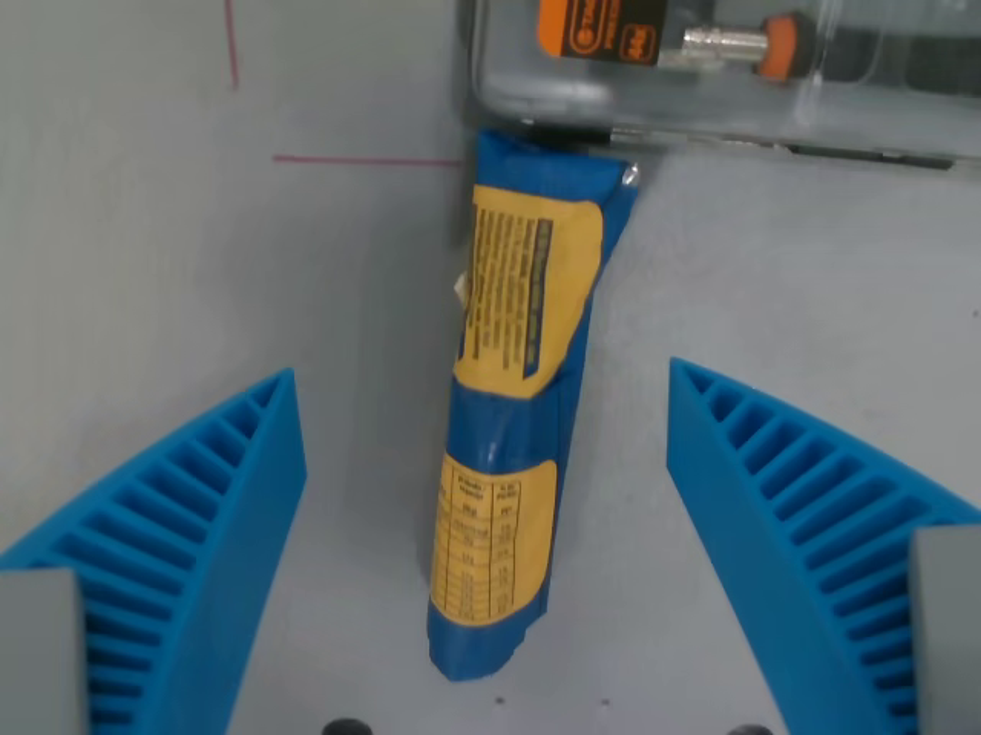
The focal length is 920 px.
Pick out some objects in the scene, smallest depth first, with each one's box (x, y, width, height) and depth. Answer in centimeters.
clear plastic case: [471, 0, 510, 161]; 19.9 cm
blue and yellow tube: [428, 133, 208, 548]; 20.6 cm

